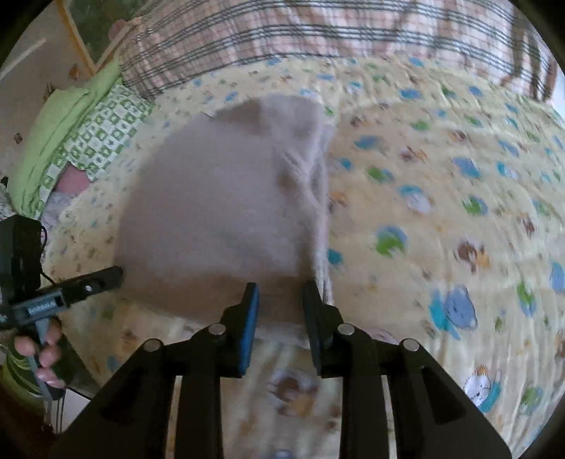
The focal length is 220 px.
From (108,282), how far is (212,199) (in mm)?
146

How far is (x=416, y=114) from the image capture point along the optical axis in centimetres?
21.7

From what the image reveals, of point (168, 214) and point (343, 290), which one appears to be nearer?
point (343, 290)

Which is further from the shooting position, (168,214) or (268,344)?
(168,214)

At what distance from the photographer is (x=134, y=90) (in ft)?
1.872

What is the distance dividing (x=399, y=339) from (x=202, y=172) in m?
0.198

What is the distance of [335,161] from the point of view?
22.9cm

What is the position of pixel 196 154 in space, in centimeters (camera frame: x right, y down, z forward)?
(-8.7, -8.2, 20.5)

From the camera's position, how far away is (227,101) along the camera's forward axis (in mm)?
388

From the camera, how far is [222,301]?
0.129 m

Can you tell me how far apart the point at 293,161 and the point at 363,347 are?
0.148 meters

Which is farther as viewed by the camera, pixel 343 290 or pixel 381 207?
pixel 381 207

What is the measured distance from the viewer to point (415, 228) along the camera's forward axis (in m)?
0.139

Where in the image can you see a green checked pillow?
(99, 141)

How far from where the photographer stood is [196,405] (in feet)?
0.141

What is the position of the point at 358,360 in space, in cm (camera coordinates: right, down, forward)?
(2.7, 4.3, 6.2)

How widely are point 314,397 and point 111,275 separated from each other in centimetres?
21.4

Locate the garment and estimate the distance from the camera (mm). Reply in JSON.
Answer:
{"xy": [219, 198], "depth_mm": 163}

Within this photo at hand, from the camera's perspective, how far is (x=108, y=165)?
0.540m
